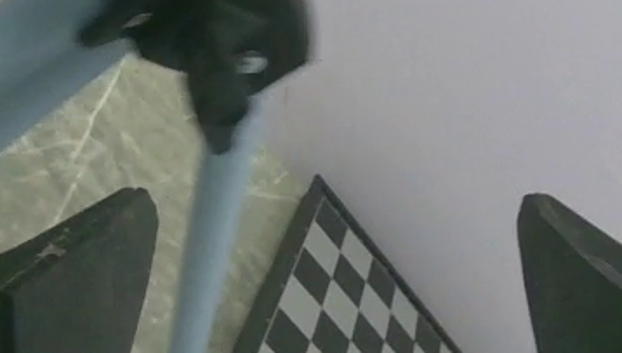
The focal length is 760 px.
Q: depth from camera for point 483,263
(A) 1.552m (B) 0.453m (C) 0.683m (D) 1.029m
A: (C) 0.683m
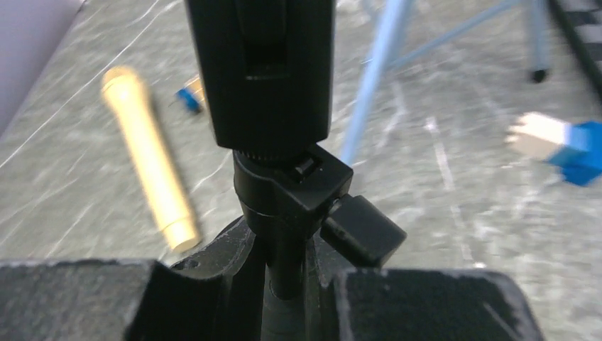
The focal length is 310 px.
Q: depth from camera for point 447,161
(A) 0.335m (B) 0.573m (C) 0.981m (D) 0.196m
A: (A) 0.335m
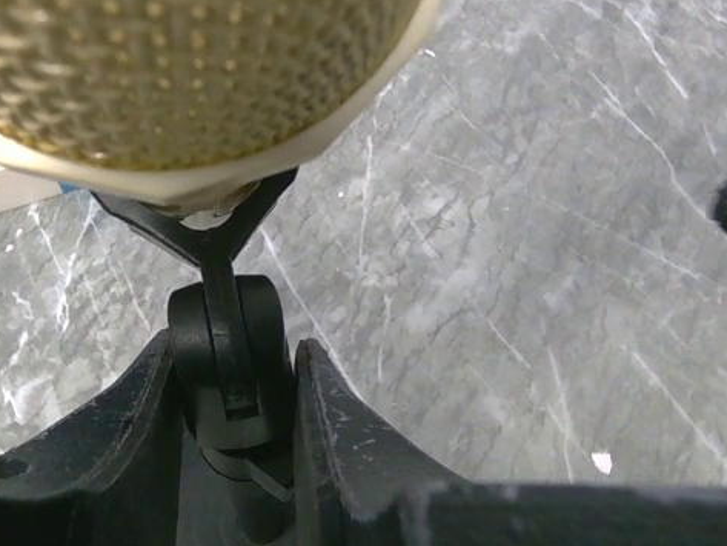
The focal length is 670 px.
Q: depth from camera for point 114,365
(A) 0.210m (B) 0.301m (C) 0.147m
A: (B) 0.301m
